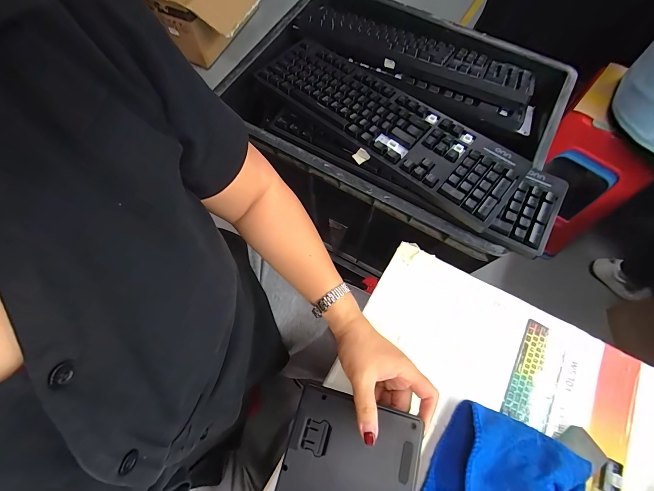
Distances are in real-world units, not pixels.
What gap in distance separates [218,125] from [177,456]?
0.979 ft

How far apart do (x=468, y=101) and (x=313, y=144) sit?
11.43 inches

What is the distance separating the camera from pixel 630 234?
1.198 meters

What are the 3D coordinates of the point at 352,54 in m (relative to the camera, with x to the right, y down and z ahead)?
(0.050, -0.360, 0.581)

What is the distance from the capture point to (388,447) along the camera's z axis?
370mm

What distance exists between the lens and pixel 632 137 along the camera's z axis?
73.7 centimetres

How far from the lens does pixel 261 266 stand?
0.493m

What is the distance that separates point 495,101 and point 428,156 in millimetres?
193

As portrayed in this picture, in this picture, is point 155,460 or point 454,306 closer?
point 155,460

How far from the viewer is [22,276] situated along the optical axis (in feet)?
0.433

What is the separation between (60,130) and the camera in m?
0.152

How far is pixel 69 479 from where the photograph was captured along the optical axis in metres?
0.157

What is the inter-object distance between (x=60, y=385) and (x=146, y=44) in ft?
0.618

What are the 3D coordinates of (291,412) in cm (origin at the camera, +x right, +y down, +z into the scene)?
(-12.1, 58.5, 105.3)

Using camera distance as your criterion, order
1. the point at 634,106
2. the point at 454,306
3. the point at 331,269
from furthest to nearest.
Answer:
1. the point at 634,106
2. the point at 454,306
3. the point at 331,269

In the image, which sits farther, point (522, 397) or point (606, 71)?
point (606, 71)

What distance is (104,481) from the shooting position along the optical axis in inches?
6.70

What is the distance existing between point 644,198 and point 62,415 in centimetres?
161.1

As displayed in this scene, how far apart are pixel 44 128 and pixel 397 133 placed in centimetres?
41.1

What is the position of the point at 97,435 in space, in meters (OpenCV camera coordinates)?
(-0.120, 0.100, 0.160)

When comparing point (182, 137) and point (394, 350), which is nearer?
point (182, 137)

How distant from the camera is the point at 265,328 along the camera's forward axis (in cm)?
43.7

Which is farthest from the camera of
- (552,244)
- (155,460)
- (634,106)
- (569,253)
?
(569,253)
